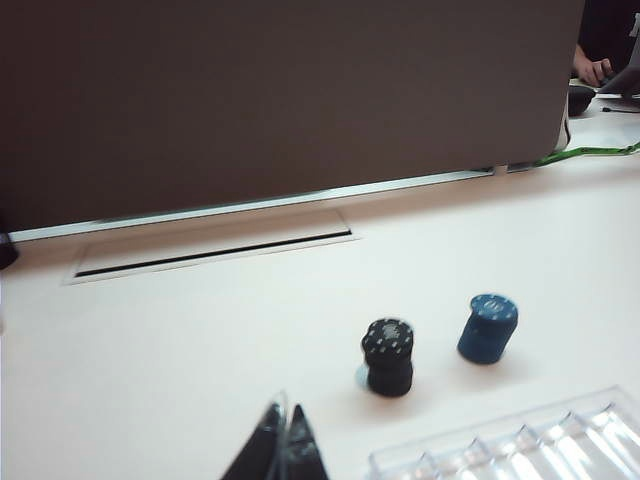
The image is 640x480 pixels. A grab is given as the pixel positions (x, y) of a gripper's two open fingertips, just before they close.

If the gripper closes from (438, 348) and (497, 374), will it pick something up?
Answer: No

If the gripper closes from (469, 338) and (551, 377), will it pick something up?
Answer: No

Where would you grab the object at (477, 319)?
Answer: [[453, 326], [527, 341]]

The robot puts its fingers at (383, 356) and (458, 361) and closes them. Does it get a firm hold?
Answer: No

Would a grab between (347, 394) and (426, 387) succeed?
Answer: No

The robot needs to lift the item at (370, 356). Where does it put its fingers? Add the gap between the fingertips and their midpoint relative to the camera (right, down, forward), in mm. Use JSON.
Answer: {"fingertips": [[350, 360], [425, 364]], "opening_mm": 63, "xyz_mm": [50, 103, 385]}

